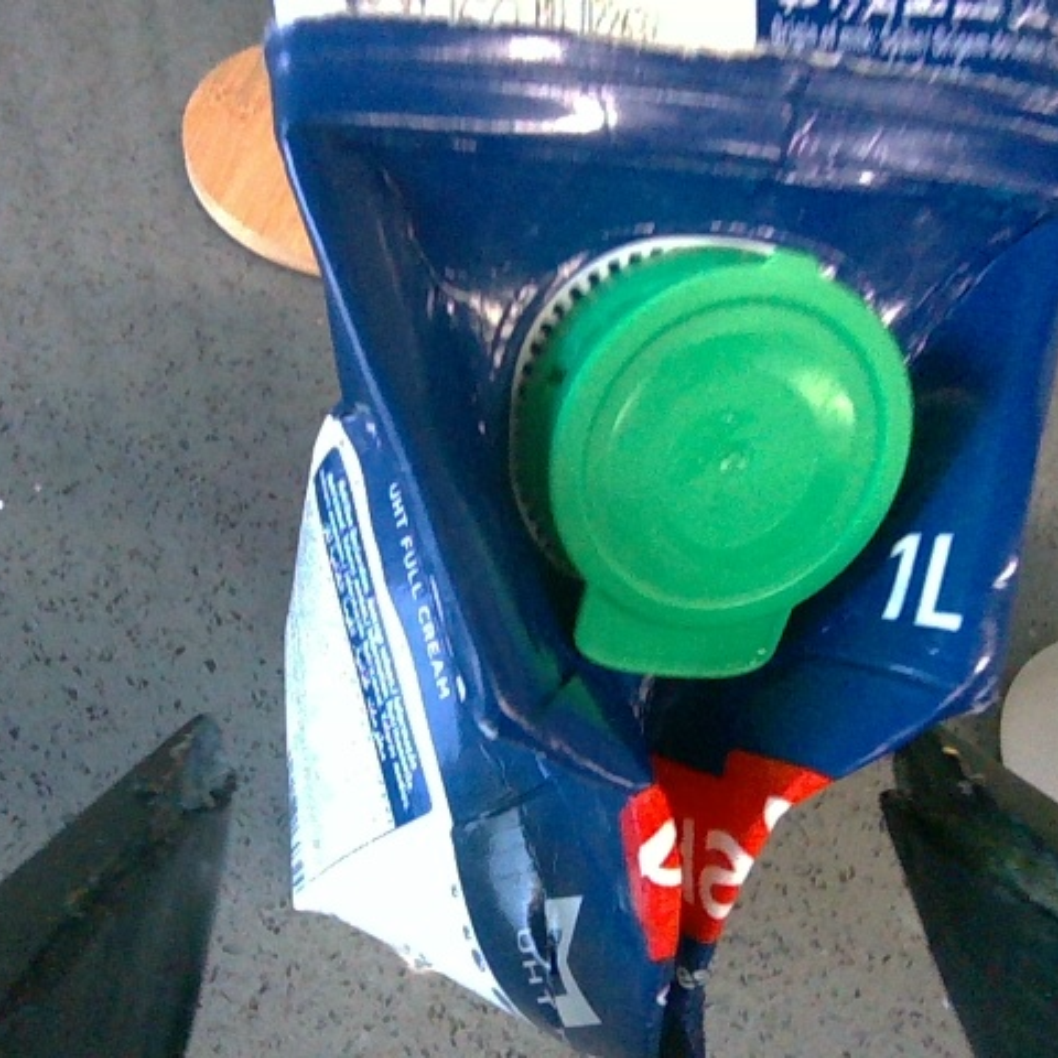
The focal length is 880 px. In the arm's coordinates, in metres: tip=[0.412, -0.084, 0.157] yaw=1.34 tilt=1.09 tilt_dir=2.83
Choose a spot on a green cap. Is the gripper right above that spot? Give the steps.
Green cap: pixel (713, 408)
Going straight down, the gripper lands at: (541, 727)
Error right in the image ≈ 0.001 m
Error up in the image ≈ 0.008 m
Image right, in the arm's axes = (cos(yaw), sin(yaw)) = (cos(1.34), sin(1.34)) = (0.229, 0.973)
Image up, in the arm's axes = (-sin(yaw), cos(yaw)) = (-0.973, 0.229)
Move = error right × image right + error up × image up = 0.001 × (0.229, 0.973) + 0.008 × (-0.973, 0.229) = (-0.008, 0.003) m
New position = tip + move = (0.412, -0.084) + (-0.008, 0.003) = (0.404, -0.081) m
Distance to move = √((-0.008)² + 0.003²) = 0.009 m
Lined up (within 0.02 m)? 0.009 < 0.02, so yes
